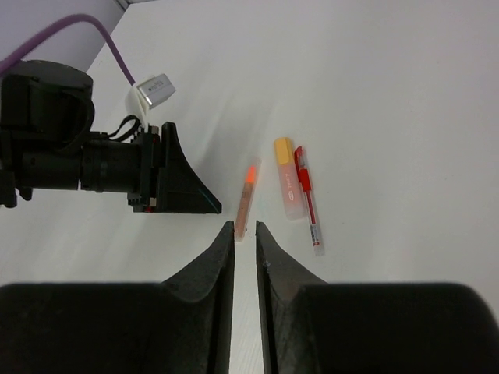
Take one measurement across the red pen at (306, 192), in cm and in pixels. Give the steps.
Real size ≈ 14.2 cm
Endpoints: (297, 148), (321, 255)
Size in the image = √((321 − 297)² + (255 − 148)²) = 110 px
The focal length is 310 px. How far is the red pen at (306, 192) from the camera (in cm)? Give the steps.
Distance = focal length × real size / size in the image = 310 × 14.2 / 110 = 40.0 cm
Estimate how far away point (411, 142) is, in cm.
36.1
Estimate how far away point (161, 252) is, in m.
0.423
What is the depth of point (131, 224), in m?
0.464
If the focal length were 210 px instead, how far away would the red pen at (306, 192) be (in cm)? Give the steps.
Distance = focal length × real size / size in the image = 210 × 14.2 / 110 = 27.1 cm
